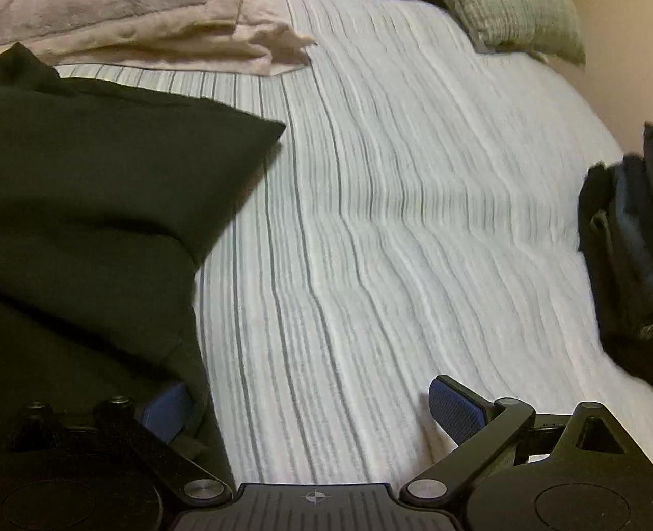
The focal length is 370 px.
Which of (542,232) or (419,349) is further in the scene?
(542,232)

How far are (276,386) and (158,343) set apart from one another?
2.15 inches

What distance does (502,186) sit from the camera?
0.316 meters

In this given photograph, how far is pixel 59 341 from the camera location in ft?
0.425

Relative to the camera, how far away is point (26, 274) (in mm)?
135

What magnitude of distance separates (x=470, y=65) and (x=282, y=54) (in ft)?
0.884

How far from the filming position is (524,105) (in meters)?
0.430

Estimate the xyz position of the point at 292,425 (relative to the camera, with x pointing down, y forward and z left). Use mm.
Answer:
(68, 151, 14)

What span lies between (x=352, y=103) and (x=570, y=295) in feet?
0.798

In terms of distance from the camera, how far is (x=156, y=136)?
20.8cm

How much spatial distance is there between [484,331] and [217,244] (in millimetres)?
164

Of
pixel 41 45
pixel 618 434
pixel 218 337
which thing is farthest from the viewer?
pixel 41 45

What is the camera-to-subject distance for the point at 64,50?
243 mm

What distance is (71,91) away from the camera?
0.212 metres

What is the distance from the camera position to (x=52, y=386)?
0.385ft

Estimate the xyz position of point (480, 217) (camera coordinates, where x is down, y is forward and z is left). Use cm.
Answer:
(-3.9, 28.1, -12.1)

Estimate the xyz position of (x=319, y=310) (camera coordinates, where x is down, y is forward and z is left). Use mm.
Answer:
(22, 188, 3)

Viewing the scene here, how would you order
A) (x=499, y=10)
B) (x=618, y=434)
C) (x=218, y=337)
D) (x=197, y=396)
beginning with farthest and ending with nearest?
(x=499, y=10)
(x=218, y=337)
(x=197, y=396)
(x=618, y=434)

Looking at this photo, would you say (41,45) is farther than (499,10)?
No

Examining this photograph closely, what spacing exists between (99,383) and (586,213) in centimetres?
42.7

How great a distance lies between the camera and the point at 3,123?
0.176 metres

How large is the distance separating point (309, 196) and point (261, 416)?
5.37 inches

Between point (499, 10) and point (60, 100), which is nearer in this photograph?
point (60, 100)
